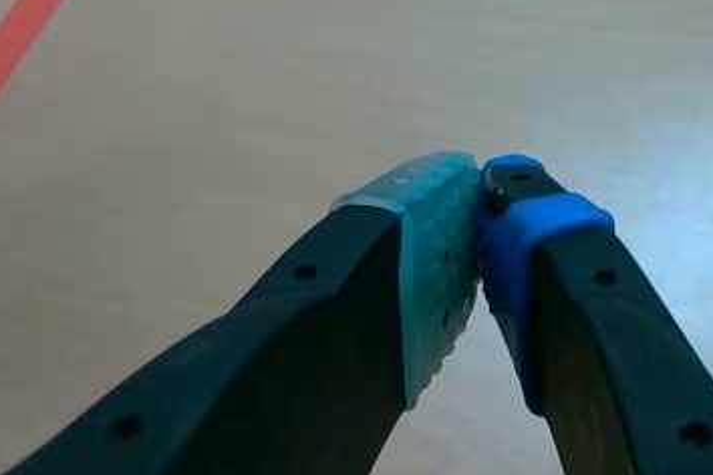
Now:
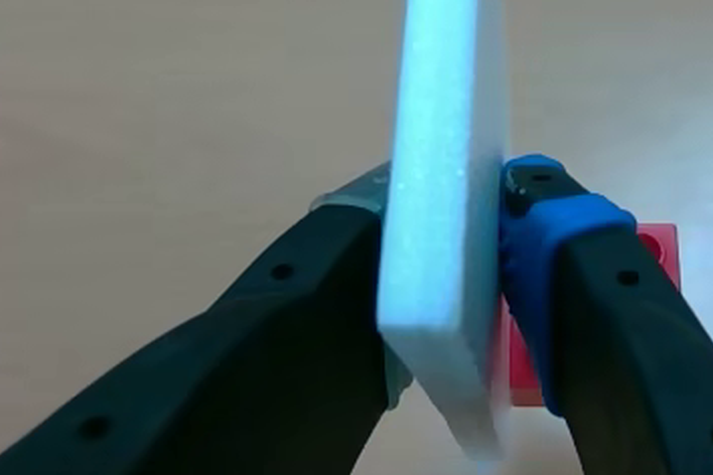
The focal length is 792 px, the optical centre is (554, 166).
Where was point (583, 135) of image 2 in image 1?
out of view
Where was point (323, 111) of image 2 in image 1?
out of view
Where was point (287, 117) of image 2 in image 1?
out of view
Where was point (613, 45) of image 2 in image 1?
out of view
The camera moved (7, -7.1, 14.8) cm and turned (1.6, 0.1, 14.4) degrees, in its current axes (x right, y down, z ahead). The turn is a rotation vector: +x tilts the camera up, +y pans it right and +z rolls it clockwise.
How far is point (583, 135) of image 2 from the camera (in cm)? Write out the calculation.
Same point in image 1: out of view, so can't triangulate
Estimated depth ~ 27.0 cm
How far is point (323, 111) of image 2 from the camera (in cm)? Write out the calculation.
Same point in image 1: out of view, so can't triangulate
Estimated depth ~ 27.8 cm
